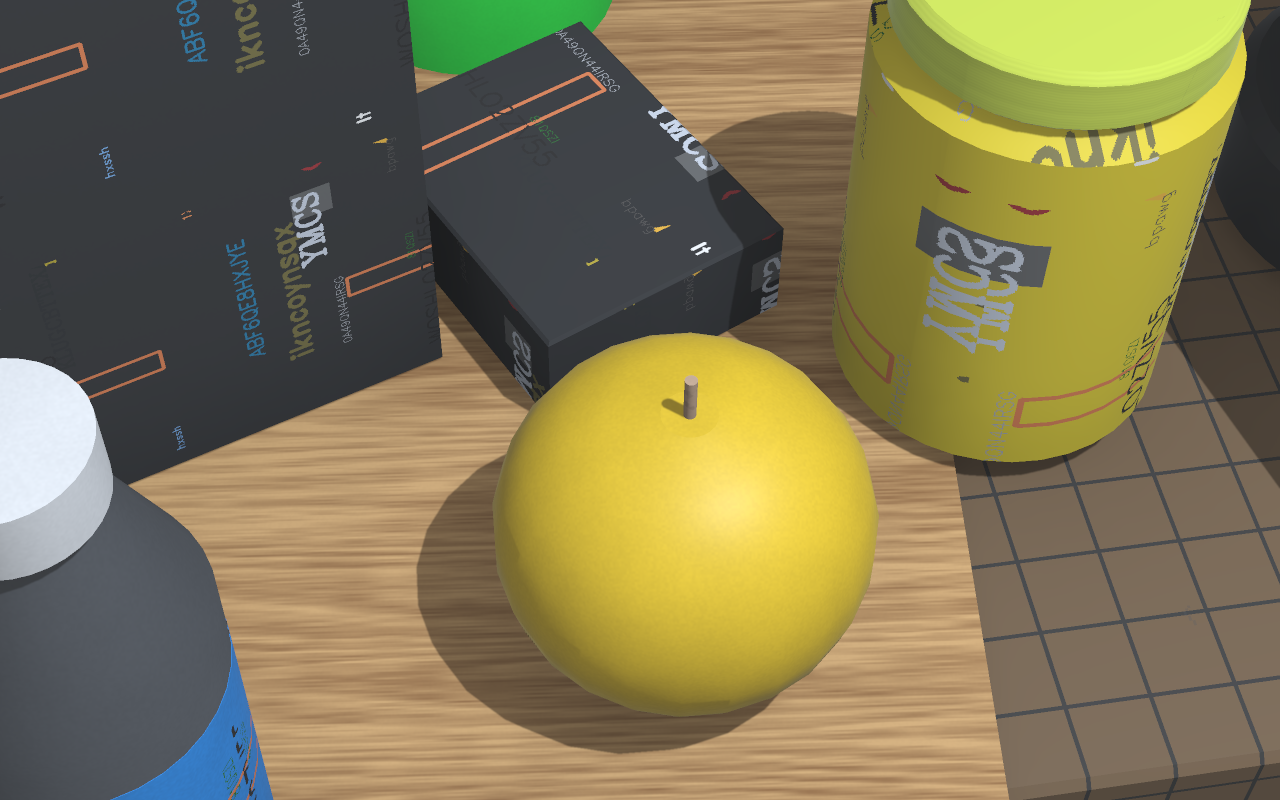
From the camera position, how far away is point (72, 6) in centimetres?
37.9

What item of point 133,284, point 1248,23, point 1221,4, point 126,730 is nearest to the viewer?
point 126,730

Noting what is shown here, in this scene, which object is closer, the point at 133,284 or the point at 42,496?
the point at 42,496

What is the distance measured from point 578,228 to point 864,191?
0.075 meters

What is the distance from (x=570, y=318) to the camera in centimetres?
47.5

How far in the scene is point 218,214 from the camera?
0.434 metres

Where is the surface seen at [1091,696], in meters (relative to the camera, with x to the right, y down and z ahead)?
(0.096, 0.063, 0.452)

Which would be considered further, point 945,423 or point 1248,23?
point 1248,23

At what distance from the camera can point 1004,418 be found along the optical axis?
46.7 cm

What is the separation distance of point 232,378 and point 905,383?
0.150 metres

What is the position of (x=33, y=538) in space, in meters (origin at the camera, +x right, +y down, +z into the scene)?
(-0.084, 0.019, 0.294)

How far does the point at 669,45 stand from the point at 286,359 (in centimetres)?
15.7

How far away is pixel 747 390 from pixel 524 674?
0.282 ft

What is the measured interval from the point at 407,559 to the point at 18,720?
0.160 m

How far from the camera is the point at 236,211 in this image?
43.6 centimetres

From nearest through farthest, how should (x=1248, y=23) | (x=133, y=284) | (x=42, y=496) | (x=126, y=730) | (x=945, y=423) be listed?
(x=42, y=496)
(x=126, y=730)
(x=133, y=284)
(x=945, y=423)
(x=1248, y=23)

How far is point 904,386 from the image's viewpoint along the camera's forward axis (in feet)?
1.551

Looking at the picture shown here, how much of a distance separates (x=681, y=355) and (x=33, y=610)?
151 millimetres

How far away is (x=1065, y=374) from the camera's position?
45.6 centimetres

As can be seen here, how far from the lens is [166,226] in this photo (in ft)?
1.407

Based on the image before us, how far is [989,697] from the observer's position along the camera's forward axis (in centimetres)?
44.8

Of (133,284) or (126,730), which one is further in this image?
(133,284)

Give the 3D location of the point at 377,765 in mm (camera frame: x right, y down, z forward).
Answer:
(-54, 75, 437)
